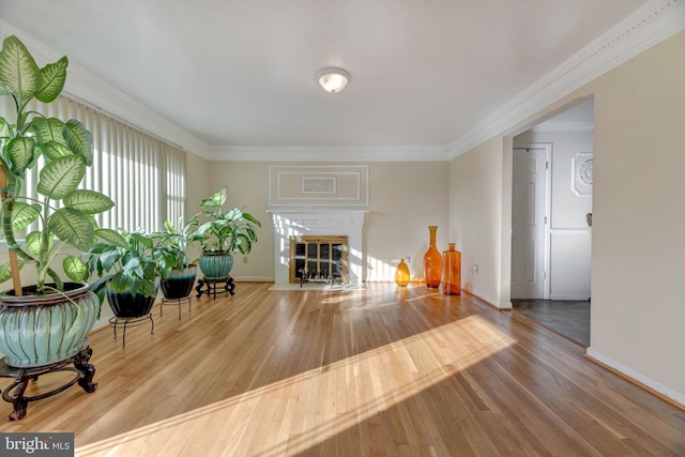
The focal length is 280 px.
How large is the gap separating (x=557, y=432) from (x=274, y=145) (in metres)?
4.79

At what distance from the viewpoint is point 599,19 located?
1838 mm

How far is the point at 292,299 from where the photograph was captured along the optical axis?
4004 mm

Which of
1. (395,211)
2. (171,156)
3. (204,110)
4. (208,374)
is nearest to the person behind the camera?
(208,374)

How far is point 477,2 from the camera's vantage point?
1.67 metres

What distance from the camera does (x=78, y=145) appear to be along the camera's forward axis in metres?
1.65

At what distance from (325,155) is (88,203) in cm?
380

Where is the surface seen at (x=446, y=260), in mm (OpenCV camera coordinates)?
(1658, 510, 4477)

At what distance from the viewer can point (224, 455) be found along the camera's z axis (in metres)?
1.28

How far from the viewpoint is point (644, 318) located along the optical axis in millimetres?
1827

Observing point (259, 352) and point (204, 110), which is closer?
point (259, 352)

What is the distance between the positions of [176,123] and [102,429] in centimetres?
361

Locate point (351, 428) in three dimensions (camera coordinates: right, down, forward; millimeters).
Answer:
(47, 1033, 1454)

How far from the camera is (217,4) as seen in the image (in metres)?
1.70

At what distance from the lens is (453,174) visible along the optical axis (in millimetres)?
4938

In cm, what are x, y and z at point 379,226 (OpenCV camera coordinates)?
(67, -4, 512)

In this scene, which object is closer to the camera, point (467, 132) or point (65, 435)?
point (65, 435)

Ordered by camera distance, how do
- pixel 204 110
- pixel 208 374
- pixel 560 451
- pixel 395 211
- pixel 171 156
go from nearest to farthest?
pixel 560 451 < pixel 208 374 < pixel 204 110 < pixel 171 156 < pixel 395 211

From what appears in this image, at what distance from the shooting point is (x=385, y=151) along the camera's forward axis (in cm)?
503

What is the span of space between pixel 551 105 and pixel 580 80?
335 mm

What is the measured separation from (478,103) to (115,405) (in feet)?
13.2

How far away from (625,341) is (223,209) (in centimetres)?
527
